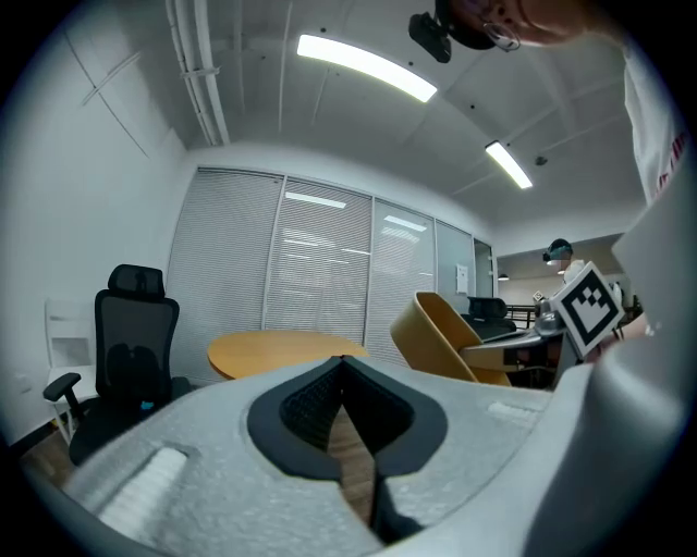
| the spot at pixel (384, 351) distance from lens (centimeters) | 186 |
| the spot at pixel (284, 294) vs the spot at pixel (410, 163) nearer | spot at pixel (284, 294) |
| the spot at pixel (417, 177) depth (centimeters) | 231 |
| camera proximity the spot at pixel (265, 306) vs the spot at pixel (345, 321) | spot at pixel (265, 306) |
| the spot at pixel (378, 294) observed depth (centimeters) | 189 |
